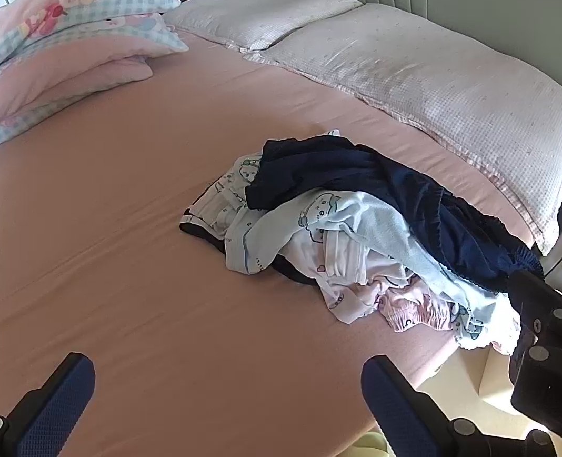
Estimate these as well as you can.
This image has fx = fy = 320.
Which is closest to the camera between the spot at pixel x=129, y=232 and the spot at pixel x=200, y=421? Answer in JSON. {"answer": "spot at pixel x=200, y=421"}
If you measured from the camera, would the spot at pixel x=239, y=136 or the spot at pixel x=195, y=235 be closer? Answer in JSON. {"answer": "spot at pixel x=195, y=235"}
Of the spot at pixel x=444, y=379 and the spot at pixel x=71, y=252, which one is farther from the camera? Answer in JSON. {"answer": "spot at pixel x=444, y=379"}
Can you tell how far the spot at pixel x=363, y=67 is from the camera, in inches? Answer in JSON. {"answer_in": 21.8}
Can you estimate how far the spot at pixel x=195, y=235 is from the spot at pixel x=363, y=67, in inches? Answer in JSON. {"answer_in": 17.7}
